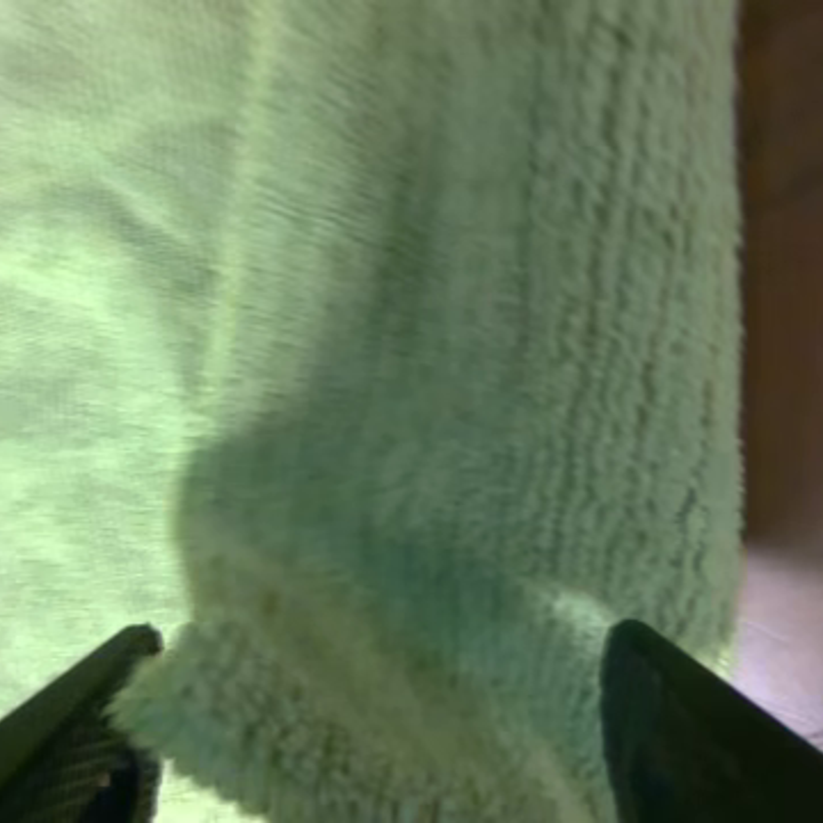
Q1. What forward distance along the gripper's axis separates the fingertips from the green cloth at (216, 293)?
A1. 51 mm

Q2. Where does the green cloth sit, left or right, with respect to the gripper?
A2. Left

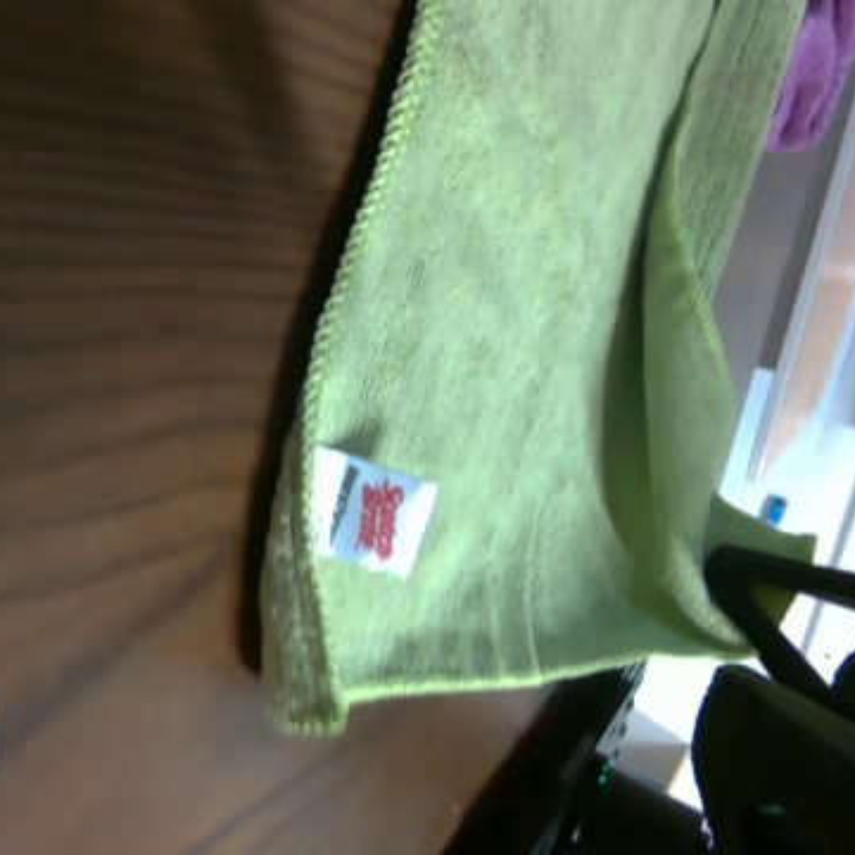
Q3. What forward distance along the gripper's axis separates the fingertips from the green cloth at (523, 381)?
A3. 157 mm

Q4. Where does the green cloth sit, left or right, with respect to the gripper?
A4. Right

